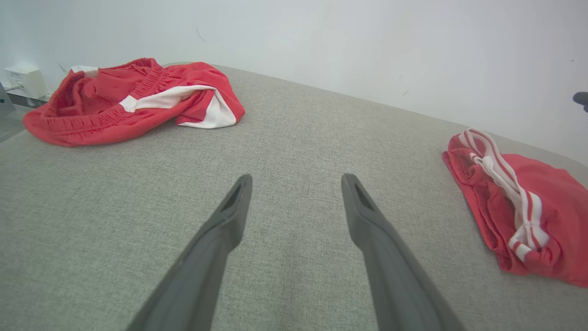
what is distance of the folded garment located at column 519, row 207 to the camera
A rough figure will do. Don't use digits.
Eight inches
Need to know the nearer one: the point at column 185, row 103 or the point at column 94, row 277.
The point at column 94, row 277
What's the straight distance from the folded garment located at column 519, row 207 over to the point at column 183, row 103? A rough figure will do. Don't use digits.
Fourteen inches
